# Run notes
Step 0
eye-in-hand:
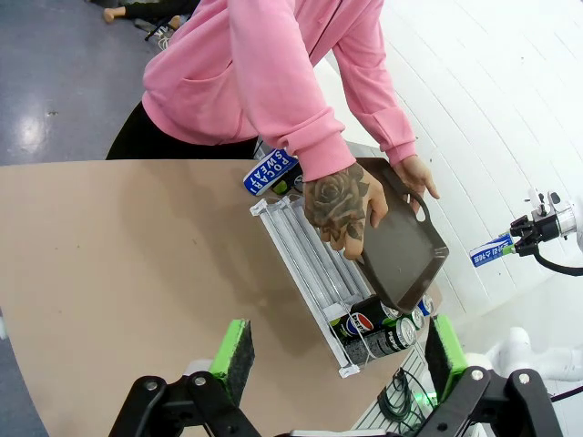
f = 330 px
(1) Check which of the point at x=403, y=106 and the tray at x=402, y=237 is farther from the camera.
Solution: the point at x=403, y=106
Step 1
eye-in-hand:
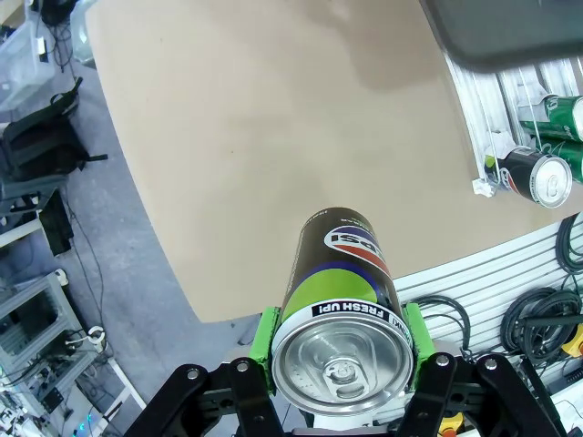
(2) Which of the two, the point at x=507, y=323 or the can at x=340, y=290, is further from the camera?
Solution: the point at x=507, y=323
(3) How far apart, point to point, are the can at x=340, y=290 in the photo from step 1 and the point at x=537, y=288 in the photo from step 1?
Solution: 73.1 cm
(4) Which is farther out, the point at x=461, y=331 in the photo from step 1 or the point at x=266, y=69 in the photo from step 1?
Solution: the point at x=461, y=331 in the photo from step 1
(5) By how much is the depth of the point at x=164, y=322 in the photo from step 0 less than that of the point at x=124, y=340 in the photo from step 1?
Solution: 139.0 cm
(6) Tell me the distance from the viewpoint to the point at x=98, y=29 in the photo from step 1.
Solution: 41.0 cm
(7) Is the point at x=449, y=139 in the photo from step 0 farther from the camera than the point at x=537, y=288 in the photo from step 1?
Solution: yes
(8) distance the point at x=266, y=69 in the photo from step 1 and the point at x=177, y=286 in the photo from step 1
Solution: 141.6 cm
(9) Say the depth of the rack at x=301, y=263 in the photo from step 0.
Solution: 65.5 cm
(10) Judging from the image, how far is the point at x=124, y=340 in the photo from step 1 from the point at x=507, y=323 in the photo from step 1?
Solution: 200.9 cm
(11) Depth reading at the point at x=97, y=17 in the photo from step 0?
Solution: 186.2 cm
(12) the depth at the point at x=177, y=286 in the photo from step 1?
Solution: 160.0 cm
